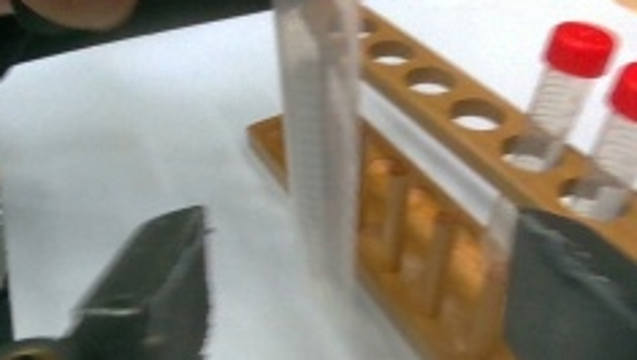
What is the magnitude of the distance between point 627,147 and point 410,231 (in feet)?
0.404

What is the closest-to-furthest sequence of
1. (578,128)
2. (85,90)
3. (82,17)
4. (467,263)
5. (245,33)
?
1. (82,17)
2. (467,263)
3. (578,128)
4. (85,90)
5. (245,33)

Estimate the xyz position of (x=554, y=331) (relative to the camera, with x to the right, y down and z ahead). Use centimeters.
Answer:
(3.4, 2.2, 8.4)

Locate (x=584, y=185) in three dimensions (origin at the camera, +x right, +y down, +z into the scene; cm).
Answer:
(9.0, 0.2, 20.4)

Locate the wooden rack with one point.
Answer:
[483, 250]

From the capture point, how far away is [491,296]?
8.12 inches

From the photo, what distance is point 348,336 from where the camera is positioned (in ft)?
0.865

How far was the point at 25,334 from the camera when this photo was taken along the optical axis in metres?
0.267

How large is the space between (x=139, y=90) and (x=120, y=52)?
6.1 cm

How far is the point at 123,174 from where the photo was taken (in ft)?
1.158

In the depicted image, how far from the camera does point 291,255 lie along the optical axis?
30.2cm

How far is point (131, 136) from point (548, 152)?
263 millimetres

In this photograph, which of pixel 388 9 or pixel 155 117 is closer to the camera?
pixel 155 117

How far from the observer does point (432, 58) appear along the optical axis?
11.02 inches

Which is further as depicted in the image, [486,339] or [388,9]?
[388,9]

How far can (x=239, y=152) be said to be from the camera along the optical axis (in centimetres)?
36.7

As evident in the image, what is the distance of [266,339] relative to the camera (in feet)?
0.862

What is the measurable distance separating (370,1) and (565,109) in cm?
34.9
